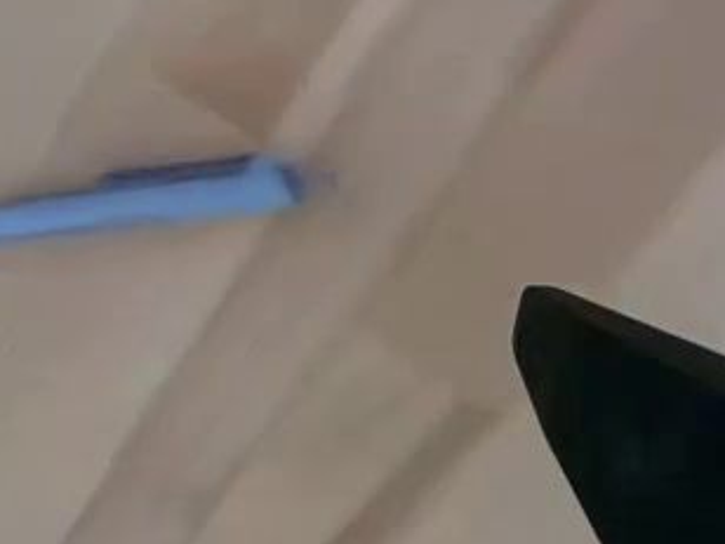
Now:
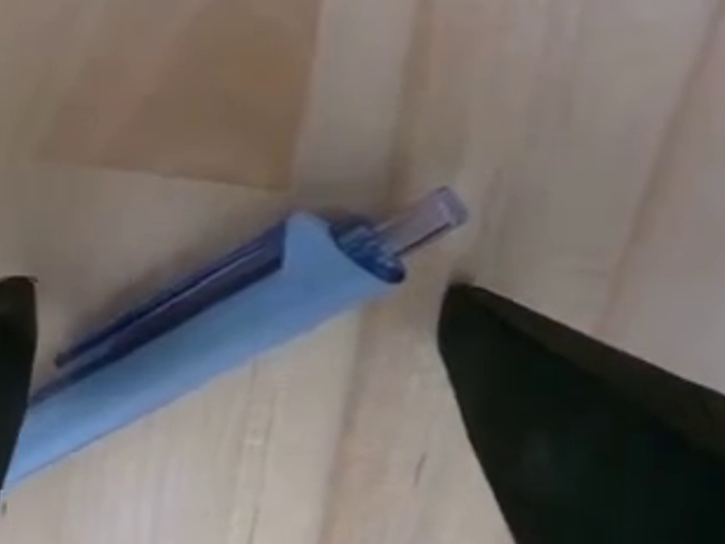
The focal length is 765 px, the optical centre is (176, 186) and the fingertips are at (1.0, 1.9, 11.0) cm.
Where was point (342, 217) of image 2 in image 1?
[283, 166]
